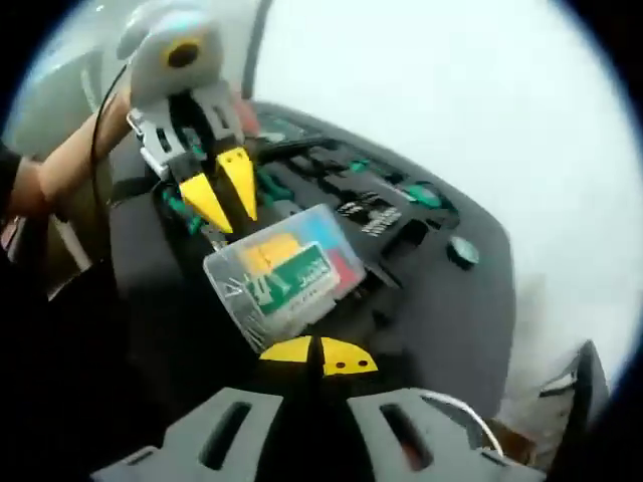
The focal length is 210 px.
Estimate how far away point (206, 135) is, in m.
0.135
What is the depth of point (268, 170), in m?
0.273
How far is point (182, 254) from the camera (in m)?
0.155
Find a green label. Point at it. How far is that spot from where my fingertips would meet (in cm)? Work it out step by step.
Where the fingertips would meet: at (337, 327), depth ≈ 12.8 cm
Green label: at (304, 276), depth ≈ 14.8 cm
Forward = object depth - fingertip depth = 14.8 - 12.8 = 2.0 cm
Right of the fingertips ≈ -2.1 cm
Down from the fingertips ≈ -3.0 cm
Straight-line distance = √(forward² + right² + down²) = √(2.0² + (-2.1)² + (-3.0)²) = 4.2 cm
